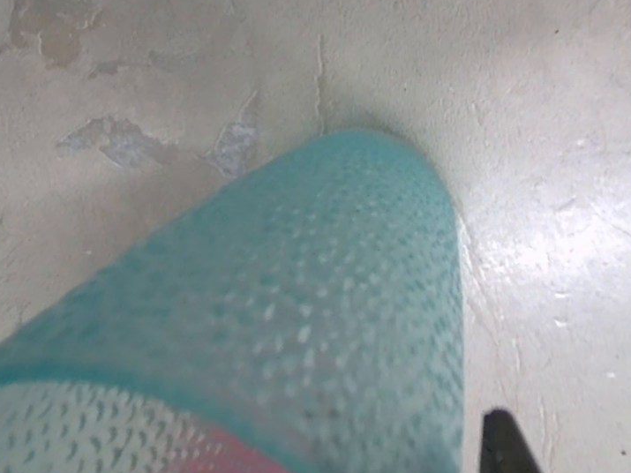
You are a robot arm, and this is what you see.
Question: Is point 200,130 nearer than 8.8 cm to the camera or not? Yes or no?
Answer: No

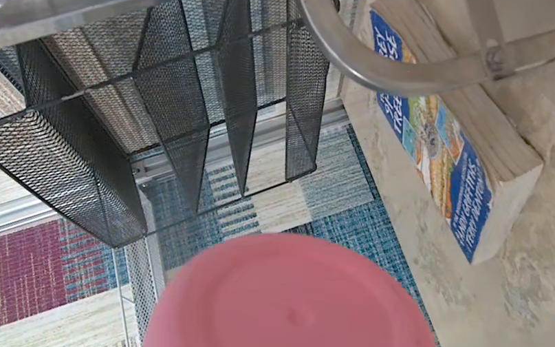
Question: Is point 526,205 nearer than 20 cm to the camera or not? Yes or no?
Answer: No

